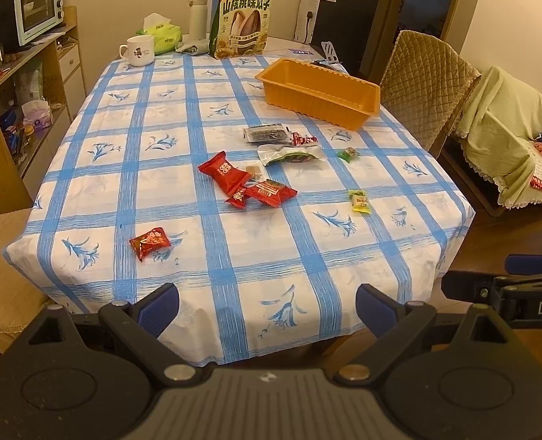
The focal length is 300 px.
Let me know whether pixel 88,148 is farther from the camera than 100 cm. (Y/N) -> N
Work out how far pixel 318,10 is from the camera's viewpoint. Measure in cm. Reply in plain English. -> It's about 110.6 cm away.
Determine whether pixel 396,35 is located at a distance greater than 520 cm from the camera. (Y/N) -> N
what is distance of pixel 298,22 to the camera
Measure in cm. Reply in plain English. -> The camera is 136.9 cm from pixel 298,22.
